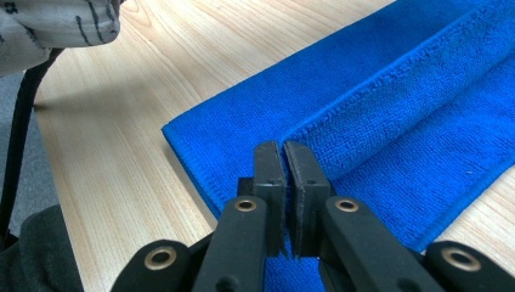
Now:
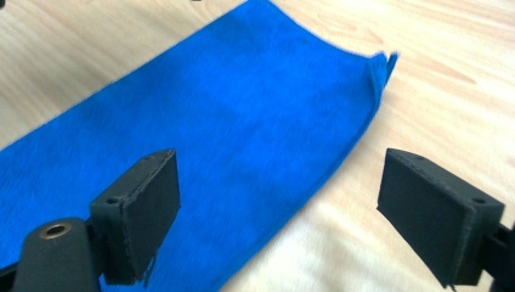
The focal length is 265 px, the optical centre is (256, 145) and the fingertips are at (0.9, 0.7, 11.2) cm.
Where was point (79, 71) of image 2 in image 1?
[306, 28]
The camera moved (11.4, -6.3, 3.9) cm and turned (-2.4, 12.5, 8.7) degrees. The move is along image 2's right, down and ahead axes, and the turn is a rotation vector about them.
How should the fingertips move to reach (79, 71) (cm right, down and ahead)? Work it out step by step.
Same point in image 1: (306, 28)
Lens distortion: small
With the camera's turn undone = (306, 28) rotated by (2.4, -12.5, -8.7) degrees = (229, 14)
Disparity in x = 229 - 79 = 150 px
Pixels from centre = 229 - 256 = -27 px
Depth = (focal length × move right - pixels from centre × move ahead) / disparity = (265 × 11.4 - (-27) × 3.9) / 150 = (3021 - (-105.3)) / 150 = 3126.3 / 150 = 20.8 cm
Right of the camera ≈ -14.1 cm
Down from the camera ≈ -5.9 cm
From the fingertips = (right, down, depth) - fingertips = (-14.1, -5.9, 20.8) - (0.9, 0.7, 11.2) = (-15.0, -6.6, 9.6) cm
If I closed now, would that point be between the fingertips? no
